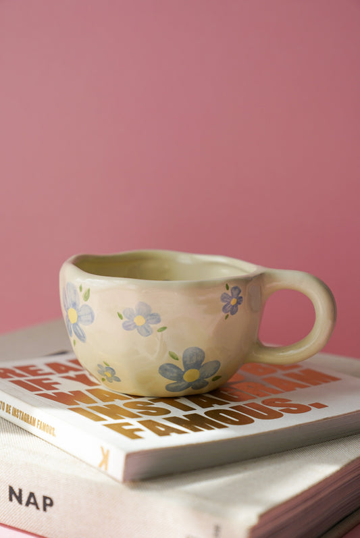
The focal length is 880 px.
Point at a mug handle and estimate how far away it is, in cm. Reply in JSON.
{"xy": [320, 320], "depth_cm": 45.7}
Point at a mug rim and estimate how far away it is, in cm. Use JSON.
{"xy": [165, 254], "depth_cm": 53.7}
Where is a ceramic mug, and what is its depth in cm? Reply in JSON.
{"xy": [177, 317], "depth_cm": 43.2}
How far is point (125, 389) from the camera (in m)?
0.458
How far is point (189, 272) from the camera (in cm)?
53.3
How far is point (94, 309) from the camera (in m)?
0.440
